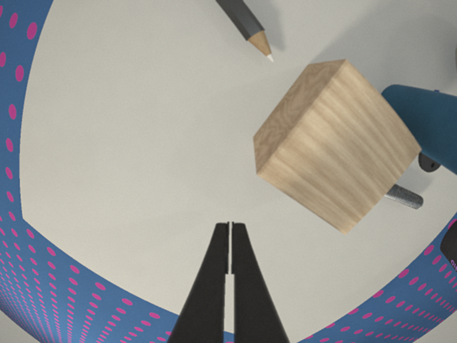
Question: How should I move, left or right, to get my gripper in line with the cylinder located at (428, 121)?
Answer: right

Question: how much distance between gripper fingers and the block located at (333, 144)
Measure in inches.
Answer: approx. 2.6 inches

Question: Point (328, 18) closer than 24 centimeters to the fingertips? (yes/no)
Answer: yes

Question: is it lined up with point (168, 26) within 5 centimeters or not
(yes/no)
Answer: no

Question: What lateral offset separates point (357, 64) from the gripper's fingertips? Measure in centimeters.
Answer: 6.5 centimeters right

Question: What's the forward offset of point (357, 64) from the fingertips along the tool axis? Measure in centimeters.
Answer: approx. 1.9 centimeters

